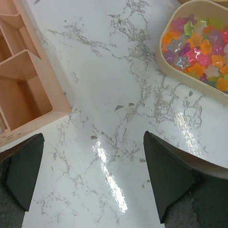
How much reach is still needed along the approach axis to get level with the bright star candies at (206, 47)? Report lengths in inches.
6.4
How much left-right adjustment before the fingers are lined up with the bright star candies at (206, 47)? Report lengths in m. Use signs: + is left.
-0.163
